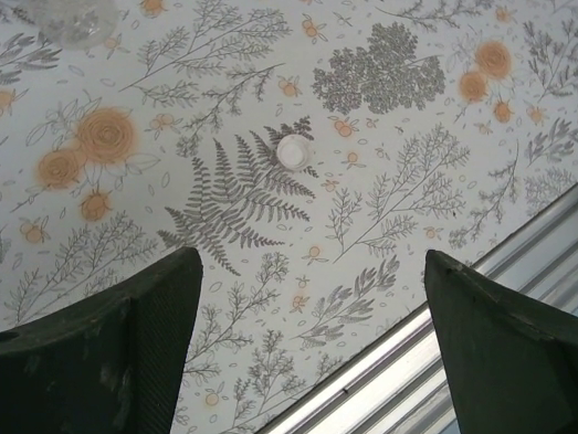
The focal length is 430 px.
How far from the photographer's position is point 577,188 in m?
0.42

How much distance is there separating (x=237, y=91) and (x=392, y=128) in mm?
142

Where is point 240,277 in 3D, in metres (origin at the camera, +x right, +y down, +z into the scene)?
(-0.038, 0.048, 0.345)

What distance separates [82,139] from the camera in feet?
1.10

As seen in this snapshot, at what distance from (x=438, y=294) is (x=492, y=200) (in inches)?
12.01

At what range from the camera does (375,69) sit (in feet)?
1.28

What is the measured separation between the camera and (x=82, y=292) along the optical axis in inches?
12.72

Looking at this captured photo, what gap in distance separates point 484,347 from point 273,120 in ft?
0.97

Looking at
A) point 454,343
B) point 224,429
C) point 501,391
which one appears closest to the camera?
point 501,391

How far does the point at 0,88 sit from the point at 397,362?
1.243ft

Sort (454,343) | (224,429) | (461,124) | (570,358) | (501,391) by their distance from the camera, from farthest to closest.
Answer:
(461,124)
(224,429)
(454,343)
(501,391)
(570,358)

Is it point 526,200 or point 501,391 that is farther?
point 526,200

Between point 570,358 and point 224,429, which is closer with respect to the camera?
point 570,358

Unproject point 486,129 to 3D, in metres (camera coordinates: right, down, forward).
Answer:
(0.190, -0.084, 0.404)

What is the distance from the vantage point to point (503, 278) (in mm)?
386

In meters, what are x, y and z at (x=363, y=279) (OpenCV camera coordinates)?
(0.062, 0.053, 0.362)

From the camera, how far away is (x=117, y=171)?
33.8cm

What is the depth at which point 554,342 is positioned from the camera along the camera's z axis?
72 millimetres

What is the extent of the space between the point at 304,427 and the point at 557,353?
1.004ft

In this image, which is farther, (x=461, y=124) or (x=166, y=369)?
(x=461, y=124)

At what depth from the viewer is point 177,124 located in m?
0.35

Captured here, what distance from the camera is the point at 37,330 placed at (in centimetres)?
8.5

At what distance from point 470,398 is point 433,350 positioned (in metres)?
0.28
